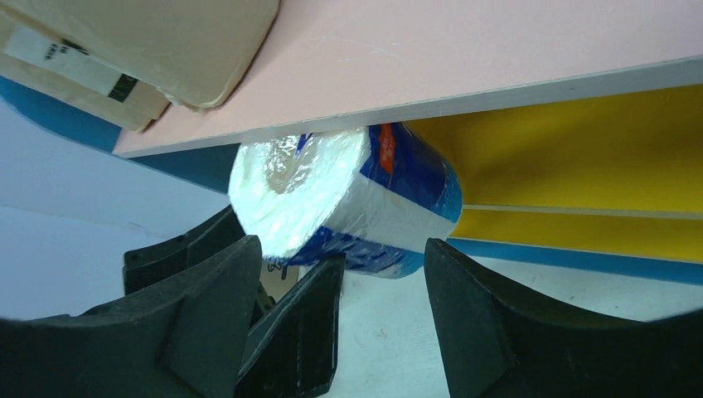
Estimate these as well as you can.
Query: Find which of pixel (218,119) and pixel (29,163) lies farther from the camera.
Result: pixel (29,163)
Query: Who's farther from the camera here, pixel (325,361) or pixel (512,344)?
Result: pixel (325,361)
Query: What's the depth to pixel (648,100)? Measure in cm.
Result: 19.6 centimetres
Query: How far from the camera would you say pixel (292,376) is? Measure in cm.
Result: 19.9 centimetres
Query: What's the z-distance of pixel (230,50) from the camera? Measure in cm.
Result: 20.3 centimetres
